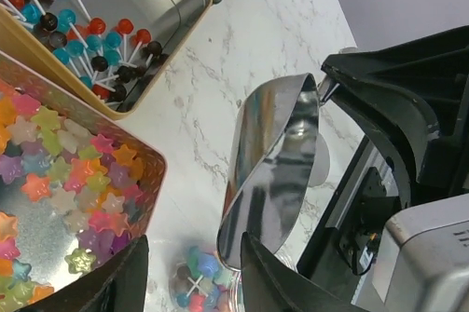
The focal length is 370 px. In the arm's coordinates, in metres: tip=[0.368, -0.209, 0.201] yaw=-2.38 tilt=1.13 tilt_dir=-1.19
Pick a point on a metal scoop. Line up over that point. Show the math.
Metal scoop: at (272, 156)
Going straight down, the gripper lands at: (52, 242)
Error right in the picture ~ 0.037 m
Error up in the picture ~ 0.038 m
Picture right, in the arm's axes = (cos(yaw), sin(yaw)) = (cos(-2.38), sin(-2.38)) = (-0.724, -0.690)
Picture up, in the arm's axes = (-sin(yaw), cos(yaw)) = (0.690, -0.724)
Move = error right * picture right + error up * picture up = 0.037 * (-0.724, -0.690) + 0.038 * (0.690, -0.724) = (-0.001, -0.053) m
Goal = tip + move = (0.368, -0.209) + (-0.001, -0.053) = (0.367, -0.262) m
Length of the move = sqrt((-0.001)**2 + (-0.053)**2) = 0.053 m
Already lined up (within 0.02 m)? 0.053 >= 0.02, so no
